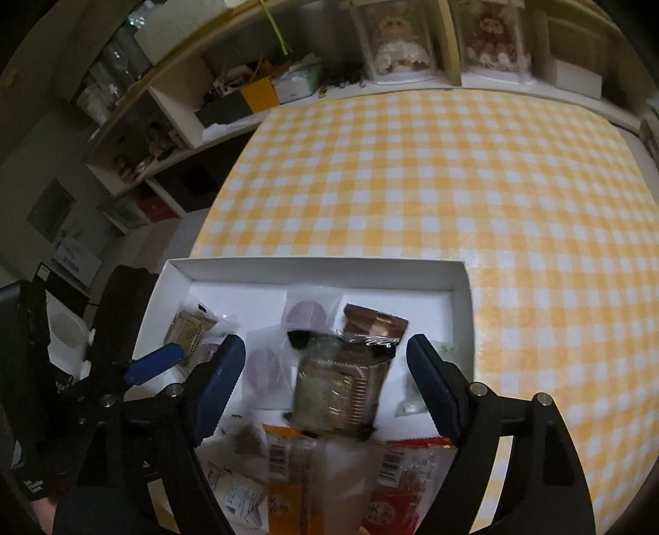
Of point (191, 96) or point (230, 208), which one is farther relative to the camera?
point (191, 96)

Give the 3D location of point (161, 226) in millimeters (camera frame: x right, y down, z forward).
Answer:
(-766, -204, 1005)

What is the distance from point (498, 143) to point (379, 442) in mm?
380

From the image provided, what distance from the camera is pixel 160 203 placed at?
915mm

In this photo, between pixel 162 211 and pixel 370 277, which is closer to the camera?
pixel 370 277

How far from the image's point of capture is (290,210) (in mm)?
312

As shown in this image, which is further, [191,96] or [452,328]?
[191,96]

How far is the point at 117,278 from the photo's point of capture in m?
0.497

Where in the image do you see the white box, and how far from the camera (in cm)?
(313,268), 22.3 cm

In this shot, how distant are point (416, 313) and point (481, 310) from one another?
6.2 cm

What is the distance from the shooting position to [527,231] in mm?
204

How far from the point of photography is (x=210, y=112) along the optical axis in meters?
0.572

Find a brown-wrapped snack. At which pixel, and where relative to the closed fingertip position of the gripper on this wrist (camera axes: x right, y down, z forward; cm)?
[371,325], offset (3.7, 0.9, 7.3)

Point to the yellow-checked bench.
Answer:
(453, 185)

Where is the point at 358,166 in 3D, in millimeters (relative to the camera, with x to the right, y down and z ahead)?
(45, -138, 315)

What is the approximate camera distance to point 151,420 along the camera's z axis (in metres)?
0.052

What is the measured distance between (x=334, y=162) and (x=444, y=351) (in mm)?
276

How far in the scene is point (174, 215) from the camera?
967 mm

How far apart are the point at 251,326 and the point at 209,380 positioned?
17.7cm

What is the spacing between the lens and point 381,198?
279 millimetres
